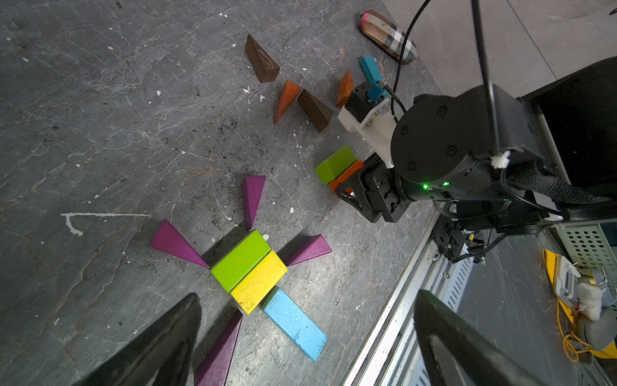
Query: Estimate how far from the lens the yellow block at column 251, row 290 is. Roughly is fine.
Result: About 227 millimetres.
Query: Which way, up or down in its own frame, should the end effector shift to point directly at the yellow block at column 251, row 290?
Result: Down.
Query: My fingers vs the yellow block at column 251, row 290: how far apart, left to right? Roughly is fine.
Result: Left by 59 millimetres.
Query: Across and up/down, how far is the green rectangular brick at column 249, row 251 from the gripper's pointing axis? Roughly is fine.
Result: Left by 63 millimetres and down by 79 millimetres.
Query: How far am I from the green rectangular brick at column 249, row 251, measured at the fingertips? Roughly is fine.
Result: About 155 millimetres.
